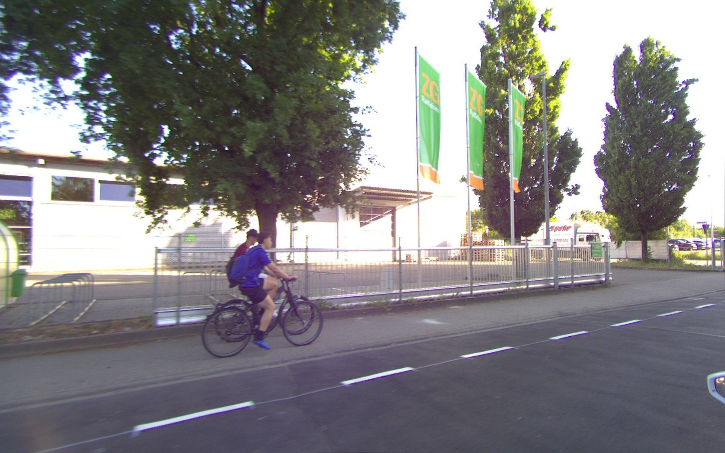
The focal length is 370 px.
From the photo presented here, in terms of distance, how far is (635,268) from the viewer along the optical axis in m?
20.8

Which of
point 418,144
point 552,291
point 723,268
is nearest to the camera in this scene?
point 418,144

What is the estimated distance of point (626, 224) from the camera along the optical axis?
81.4 feet

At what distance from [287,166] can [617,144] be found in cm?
2681

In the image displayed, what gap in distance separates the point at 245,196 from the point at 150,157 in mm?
2954

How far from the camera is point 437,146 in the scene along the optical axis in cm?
1178

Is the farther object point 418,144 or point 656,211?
point 656,211

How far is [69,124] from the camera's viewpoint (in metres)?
6.24

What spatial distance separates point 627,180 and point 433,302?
21.2m

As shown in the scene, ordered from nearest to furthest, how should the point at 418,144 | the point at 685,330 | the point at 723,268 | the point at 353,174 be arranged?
the point at 685,330 < the point at 353,174 < the point at 418,144 < the point at 723,268

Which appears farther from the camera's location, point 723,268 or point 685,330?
point 723,268

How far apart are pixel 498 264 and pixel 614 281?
611 cm

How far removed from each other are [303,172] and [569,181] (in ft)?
42.5

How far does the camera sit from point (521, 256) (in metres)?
12.3

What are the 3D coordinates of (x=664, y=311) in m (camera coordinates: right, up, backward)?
(6.55, -1.73, -8.13)

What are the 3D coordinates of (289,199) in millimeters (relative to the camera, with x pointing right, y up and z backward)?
(-1762, 668, -8627)

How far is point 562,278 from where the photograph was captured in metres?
13.1

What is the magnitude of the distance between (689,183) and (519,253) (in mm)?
19212

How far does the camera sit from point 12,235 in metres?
10.4

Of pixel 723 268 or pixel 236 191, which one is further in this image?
pixel 723 268

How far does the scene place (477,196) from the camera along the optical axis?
18.9m

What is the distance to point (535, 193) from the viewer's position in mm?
16372

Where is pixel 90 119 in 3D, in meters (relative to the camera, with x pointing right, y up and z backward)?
(-4.61, 1.77, -6.23)
